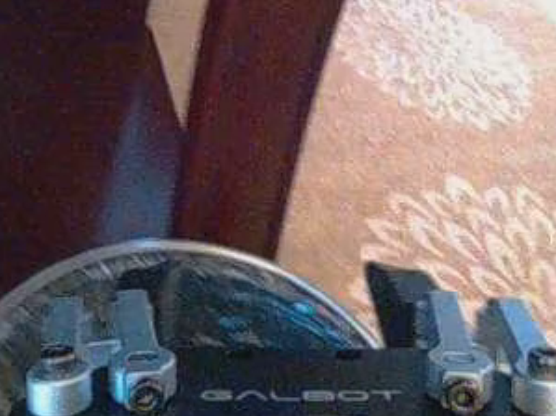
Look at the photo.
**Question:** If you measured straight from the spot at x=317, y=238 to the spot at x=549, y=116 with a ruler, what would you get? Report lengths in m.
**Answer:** My estimate is 0.480 m.

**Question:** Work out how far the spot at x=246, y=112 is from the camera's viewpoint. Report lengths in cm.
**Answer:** 40.4 cm or so.

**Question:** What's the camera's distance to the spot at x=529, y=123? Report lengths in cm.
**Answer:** Close to 101.5 cm.

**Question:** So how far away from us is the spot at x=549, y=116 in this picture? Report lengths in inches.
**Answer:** 41.2 in, roughly.

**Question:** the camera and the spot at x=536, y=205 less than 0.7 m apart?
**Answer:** no

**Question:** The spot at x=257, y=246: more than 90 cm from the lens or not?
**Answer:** no

